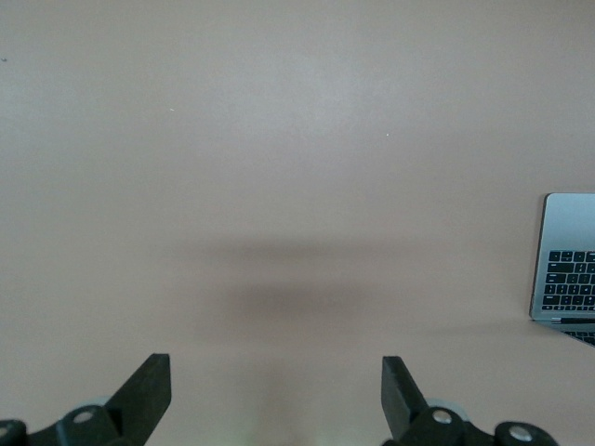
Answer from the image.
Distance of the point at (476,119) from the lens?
about 539 millimeters
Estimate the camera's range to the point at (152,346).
about 618 millimeters
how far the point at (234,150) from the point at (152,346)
about 364 millimeters
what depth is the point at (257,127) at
about 548 millimeters
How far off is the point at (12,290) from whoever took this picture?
about 605 millimeters
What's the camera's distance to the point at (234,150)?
about 555 millimeters
